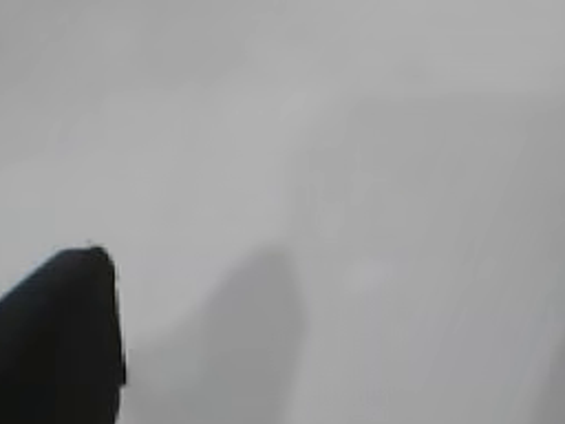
Prompt: How far does the camera sit from the point at (x=290, y=380)?
Response: approximately 26.2 centimeters

Prompt: In this picture, how far from the camera is the point at (x=177, y=1)?
Response: approximately 26.9 centimeters

Prompt: Camera-to-point at (x=316, y=396) range?
Response: approximately 26.3 centimeters

